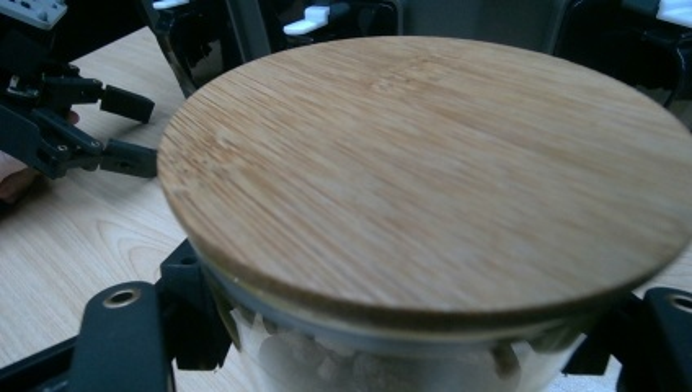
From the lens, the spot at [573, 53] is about 13.4 cm away.
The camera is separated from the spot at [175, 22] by 20.7 cm.
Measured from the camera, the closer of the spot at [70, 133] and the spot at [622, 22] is the spot at [622, 22].
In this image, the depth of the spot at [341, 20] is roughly 15.5 cm.
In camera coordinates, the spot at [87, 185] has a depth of 28.7 cm.
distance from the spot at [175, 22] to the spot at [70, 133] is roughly 10.6 cm
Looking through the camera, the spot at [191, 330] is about 8.1 cm away.
